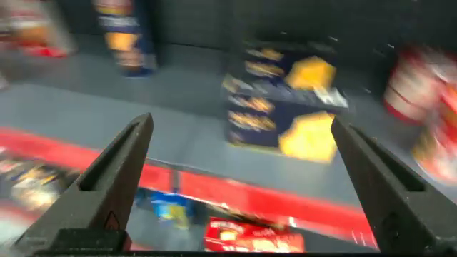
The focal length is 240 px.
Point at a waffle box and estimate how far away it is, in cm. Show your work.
Location: (284, 103)
Endpoints: (226, 98), (347, 105)
Size in the image = sqrt((347 - 226)^2 + (105 - 98)^2) = 121 px
Physical size ≈ 16.8 cm
Depth = focal length * physical size / size in the image = 240 * 16.8 / 121 = 33.3 cm
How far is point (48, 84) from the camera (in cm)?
50.8
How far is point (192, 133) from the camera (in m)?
0.41
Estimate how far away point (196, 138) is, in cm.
40.3
